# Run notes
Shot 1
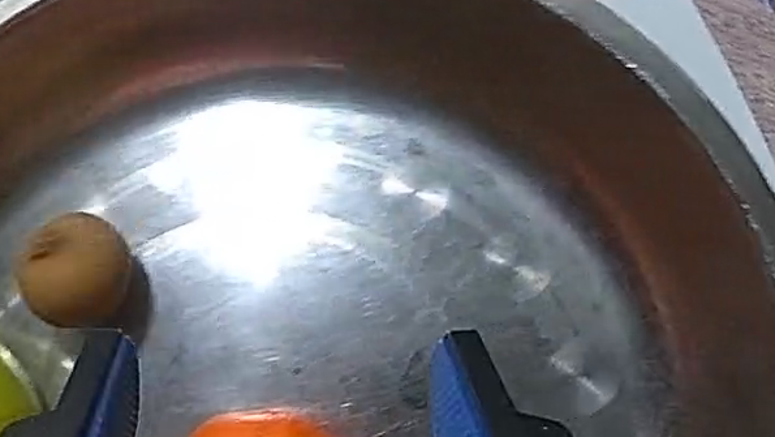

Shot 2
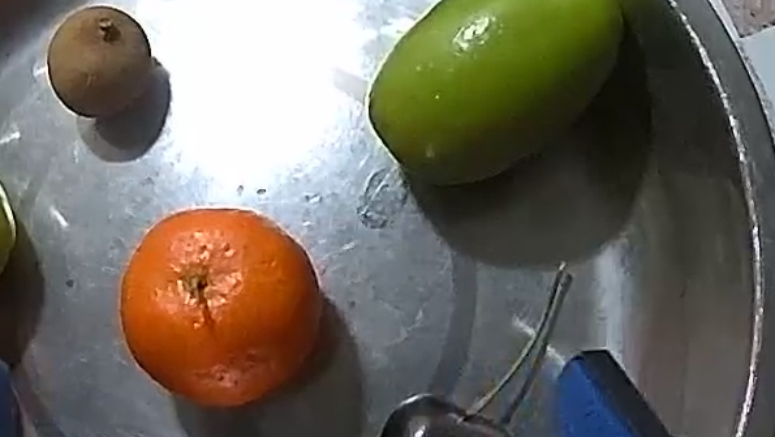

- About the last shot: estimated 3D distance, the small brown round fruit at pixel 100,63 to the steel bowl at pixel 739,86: 0.139 meters.
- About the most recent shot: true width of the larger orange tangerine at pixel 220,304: 0.040 meters.
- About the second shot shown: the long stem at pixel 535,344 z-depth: 0.161 meters.
